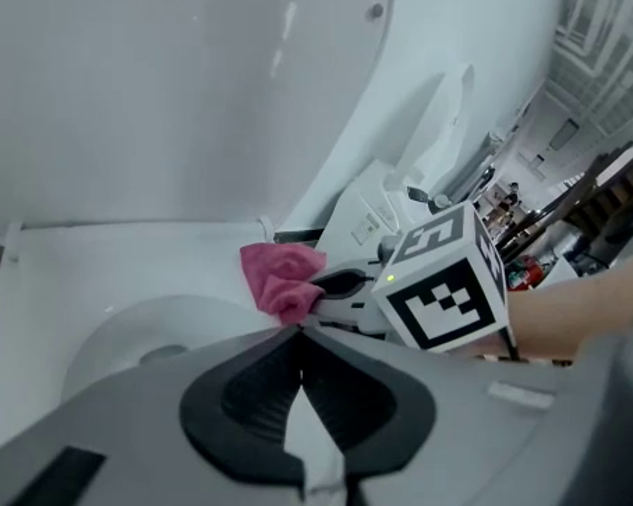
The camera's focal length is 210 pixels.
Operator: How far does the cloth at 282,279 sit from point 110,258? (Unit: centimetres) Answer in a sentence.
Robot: The actual distance between point 110,258 and the cloth at 282,279 is close to 18 cm.
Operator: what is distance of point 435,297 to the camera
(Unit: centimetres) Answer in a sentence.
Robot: From the lens, point 435,297 is about 12 cm away.
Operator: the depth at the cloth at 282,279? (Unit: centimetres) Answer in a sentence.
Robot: The distance from the camera to the cloth at 282,279 is 24 cm.
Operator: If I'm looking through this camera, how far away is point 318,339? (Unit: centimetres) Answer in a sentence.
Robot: From the lens, point 318,339 is about 10 cm away.
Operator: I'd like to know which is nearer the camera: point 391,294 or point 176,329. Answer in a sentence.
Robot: Point 391,294 and point 176,329 differ in depth, and the closer of them is point 391,294.
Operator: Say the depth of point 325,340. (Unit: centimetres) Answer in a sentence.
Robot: Point 325,340 is at a depth of 10 cm.
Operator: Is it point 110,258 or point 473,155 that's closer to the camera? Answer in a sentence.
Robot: Comparing how far point 110,258 and point 473,155 are from the camera, the nearer is point 110,258.
